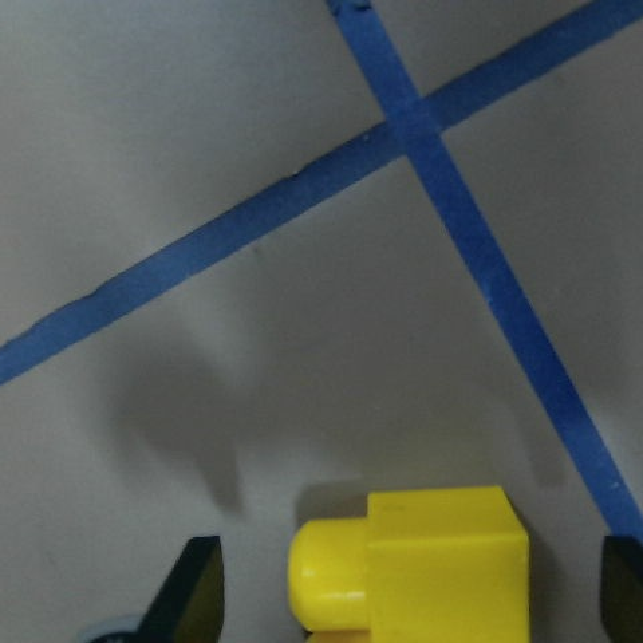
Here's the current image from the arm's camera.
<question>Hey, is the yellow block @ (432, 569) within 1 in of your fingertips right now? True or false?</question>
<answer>true</answer>
